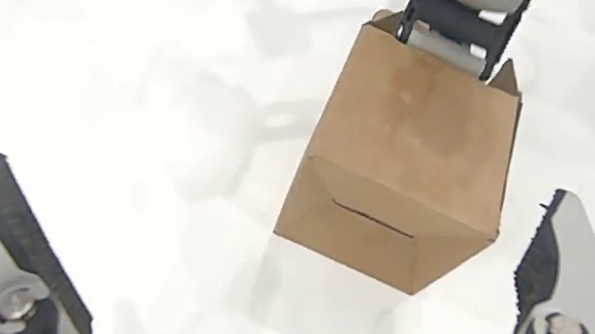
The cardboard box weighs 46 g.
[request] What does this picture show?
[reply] A wrist-camera view of a brown cardboard box on a white surface, with a black and pale mechanical part at its top edge.
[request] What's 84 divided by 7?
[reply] It's 12.
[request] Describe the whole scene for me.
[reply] A brown cardboard box sits tilted on a bright white surface, with some darker stain-like patches on its upper face. A black and pale mechanical part overlaps its top edge, and dark gripper parts show at the left and right edges of the photo.
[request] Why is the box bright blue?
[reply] It isn't blue, it's plain brown.
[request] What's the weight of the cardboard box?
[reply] The cardboard box weighs 46 g.
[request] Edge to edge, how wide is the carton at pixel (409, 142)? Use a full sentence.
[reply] The breadth of the carton at pixel (409, 142) is about 8.1 cm.
